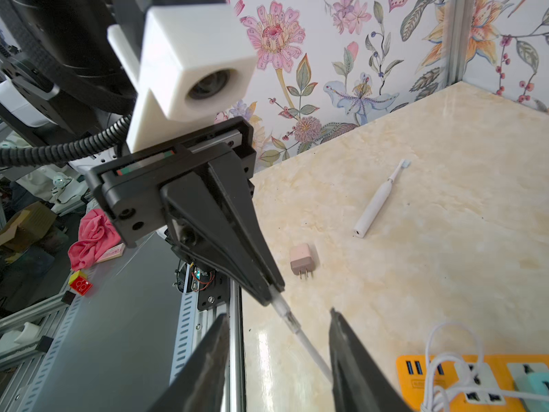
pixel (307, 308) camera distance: 0.403 m.
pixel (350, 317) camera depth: 0.367 m.
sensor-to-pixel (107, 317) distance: 0.577 m.
